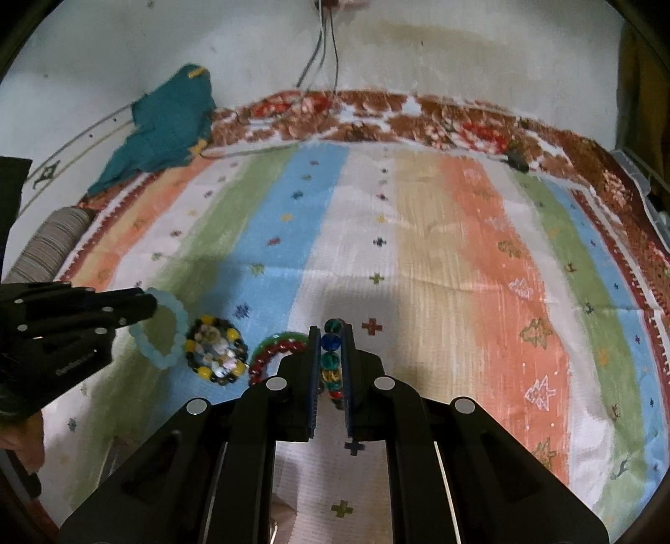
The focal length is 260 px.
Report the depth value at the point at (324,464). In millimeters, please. 162 mm
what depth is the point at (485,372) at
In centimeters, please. 20.1 cm
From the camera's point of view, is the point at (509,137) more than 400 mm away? yep
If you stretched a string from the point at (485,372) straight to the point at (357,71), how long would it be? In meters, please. 0.888 m
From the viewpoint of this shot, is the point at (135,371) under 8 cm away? nope
